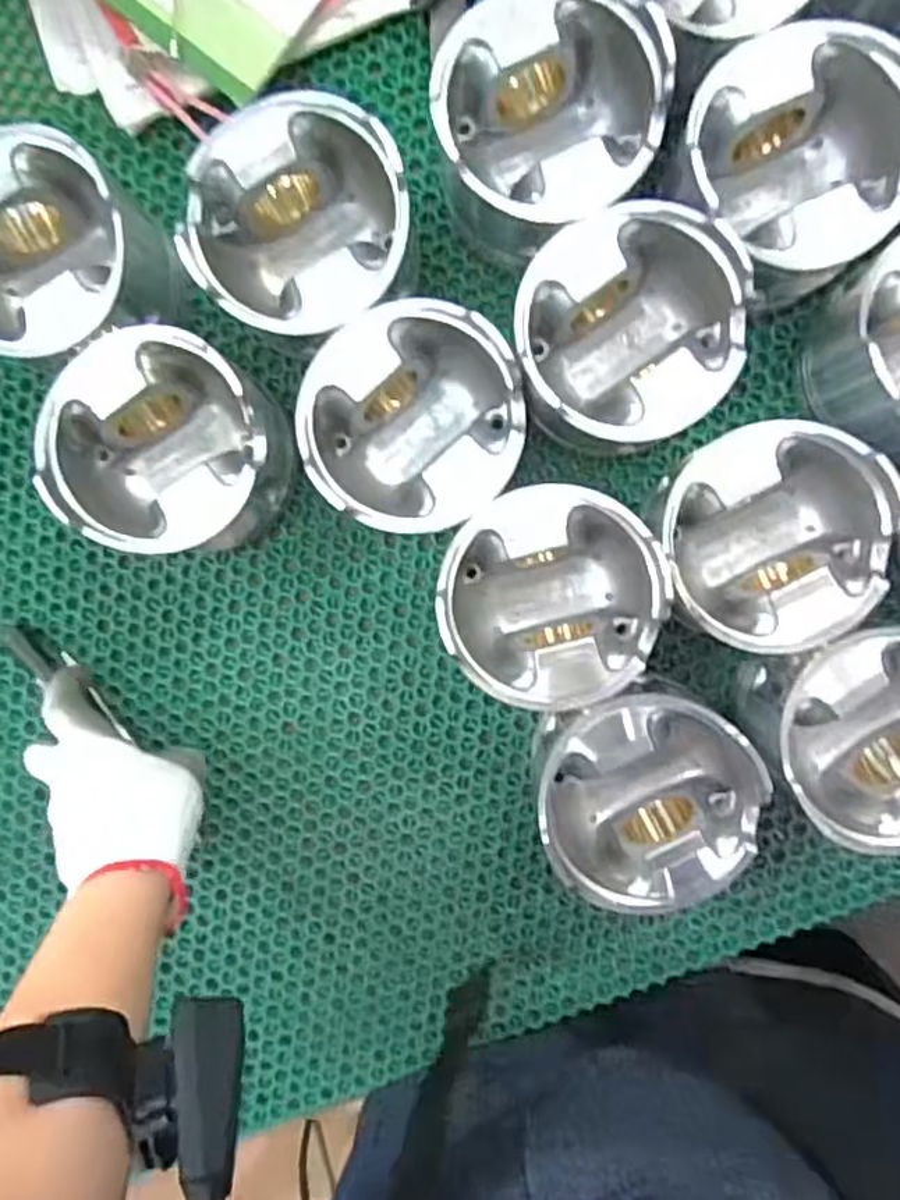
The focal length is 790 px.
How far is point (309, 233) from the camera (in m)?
0.381
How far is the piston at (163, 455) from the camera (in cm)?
44.4
